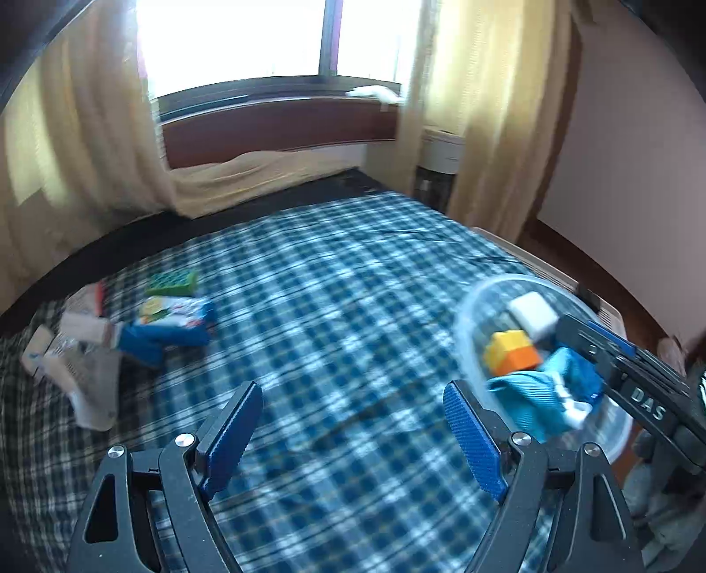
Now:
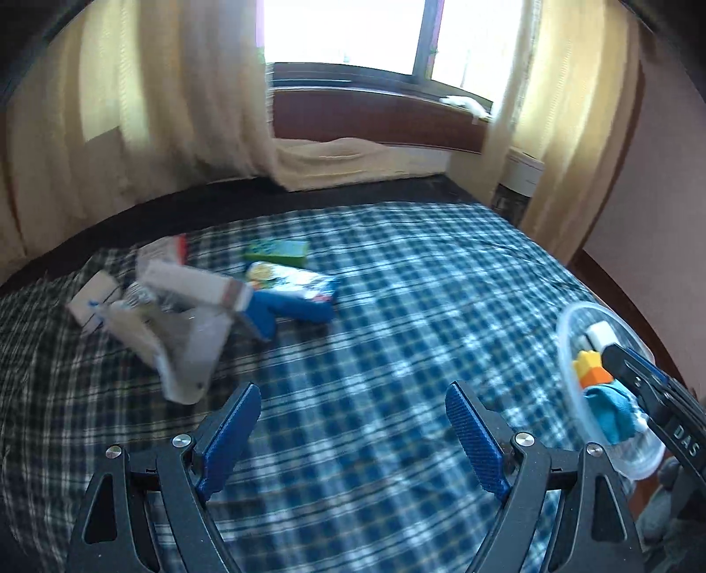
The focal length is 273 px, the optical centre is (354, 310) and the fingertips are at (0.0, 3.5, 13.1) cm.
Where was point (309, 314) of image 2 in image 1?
[187, 340]
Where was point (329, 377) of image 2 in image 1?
[205, 396]
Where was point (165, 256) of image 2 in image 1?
[84, 304]
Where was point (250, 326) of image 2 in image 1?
[133, 359]
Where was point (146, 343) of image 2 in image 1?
[69, 384]
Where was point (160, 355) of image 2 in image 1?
[76, 393]
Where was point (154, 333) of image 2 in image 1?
[72, 374]
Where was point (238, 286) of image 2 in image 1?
[112, 327]
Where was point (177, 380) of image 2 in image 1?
[94, 412]
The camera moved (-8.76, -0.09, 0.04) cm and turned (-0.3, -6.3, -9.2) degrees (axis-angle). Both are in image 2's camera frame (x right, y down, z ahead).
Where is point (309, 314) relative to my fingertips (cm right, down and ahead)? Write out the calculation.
Same point in image 1: (187, 340)
Lens distortion: too large to triangulate
Depth ~ 21.8 cm
Right of the camera = (x - centre x) * depth / focal length = (309 - 354) * 21.8 / 273 = -3.6 cm
Down from the camera = (y - centre y) * depth / focal length = (314 - 310) * 21.8 / 273 = 0.3 cm
Offset = (right, down, depth) - fingertips = (-3.6, 0.3, 21.8) - (0.0, 3.5, 13.1) = (-3.6, -3.2, 8.7) cm
If I closed now, would that point be between the fingertips? no
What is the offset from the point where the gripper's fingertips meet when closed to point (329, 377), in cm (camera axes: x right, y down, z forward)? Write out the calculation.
Same point in image 1: (205, 396)
Lens distortion: too large to triangulate
Depth ~ 19.5 cm
Right of the camera = (x - centre x) * depth / focal length = (329 - 354) * 19.5 / 273 = -1.8 cm
Down from the camera = (y - centre y) * depth / focal length = (377 - 310) * 19.5 / 273 = 4.8 cm
Offset = (right, down, depth) - fingertips = (-1.8, 4.8, 19.5) - (0.0, 3.5, 13.1) = (-1.8, 1.3, 6.4) cm
If I closed now, would that point be between the fingertips? no
